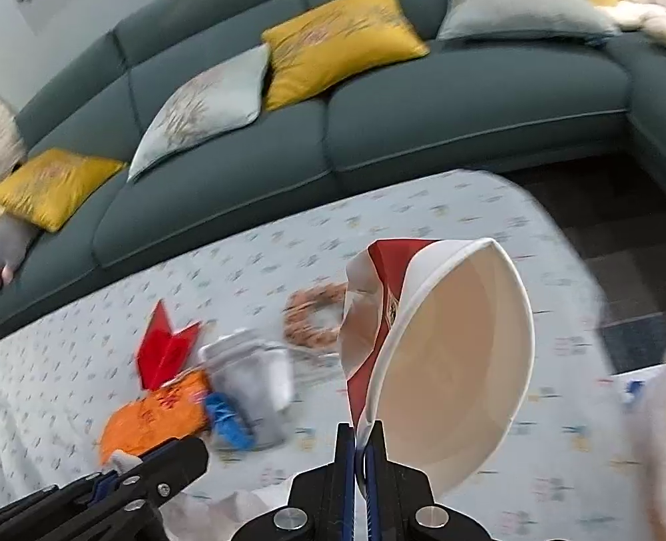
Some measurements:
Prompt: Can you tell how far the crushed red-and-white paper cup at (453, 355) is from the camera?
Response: ~0.146 metres.

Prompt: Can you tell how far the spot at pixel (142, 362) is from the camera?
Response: ~0.360 metres.

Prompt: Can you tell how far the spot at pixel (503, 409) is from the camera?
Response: ~0.140 metres.

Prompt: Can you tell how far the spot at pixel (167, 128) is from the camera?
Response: ~1.029 metres.

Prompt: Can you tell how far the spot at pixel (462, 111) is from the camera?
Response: ~0.781 metres.

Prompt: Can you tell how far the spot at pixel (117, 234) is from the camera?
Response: ~1.002 metres.

